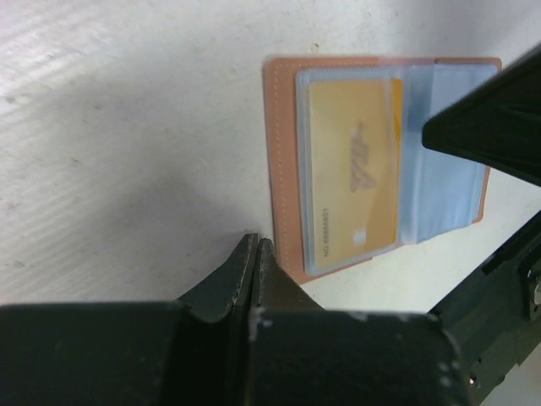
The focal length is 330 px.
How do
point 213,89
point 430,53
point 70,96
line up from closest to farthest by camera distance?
1. point 70,96
2. point 213,89
3. point 430,53

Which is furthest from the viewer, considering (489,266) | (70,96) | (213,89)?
(489,266)

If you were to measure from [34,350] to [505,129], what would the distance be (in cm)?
15.3

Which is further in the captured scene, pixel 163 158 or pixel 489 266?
pixel 489 266

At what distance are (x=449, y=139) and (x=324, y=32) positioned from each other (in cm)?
7.1

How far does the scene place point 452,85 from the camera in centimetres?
18.5

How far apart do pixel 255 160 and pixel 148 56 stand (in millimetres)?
56

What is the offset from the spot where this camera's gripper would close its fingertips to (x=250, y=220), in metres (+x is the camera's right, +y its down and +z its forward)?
(-0.003, -0.011, 0.000)

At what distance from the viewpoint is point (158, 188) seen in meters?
0.13

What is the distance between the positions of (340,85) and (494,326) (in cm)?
26.5

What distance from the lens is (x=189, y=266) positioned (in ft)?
0.47

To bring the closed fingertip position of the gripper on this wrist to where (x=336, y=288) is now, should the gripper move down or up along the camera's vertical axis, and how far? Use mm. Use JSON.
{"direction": "down", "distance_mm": 28}

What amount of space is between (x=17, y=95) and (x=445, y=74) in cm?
19.6

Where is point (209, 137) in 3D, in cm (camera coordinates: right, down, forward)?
(-2.4, -2.7, 13.2)

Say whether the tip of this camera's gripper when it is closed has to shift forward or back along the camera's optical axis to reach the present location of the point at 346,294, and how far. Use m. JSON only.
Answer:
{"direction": "forward", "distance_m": 0.041}

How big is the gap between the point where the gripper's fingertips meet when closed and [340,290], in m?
0.07

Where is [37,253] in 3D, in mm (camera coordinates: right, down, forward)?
(-80, 16, 114)

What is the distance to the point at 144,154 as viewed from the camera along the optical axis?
0.400 ft

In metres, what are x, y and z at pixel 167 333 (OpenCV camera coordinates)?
(-0.011, 0.013, 0.034)

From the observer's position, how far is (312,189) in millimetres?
160

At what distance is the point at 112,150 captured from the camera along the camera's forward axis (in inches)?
4.59

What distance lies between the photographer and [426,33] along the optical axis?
0.556 ft

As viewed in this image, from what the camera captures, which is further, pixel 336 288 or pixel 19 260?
pixel 336 288

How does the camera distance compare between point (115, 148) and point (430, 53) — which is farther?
point (430, 53)

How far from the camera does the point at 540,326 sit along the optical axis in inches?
13.00

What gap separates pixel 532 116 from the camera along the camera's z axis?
0.12m

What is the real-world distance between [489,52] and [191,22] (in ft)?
0.58
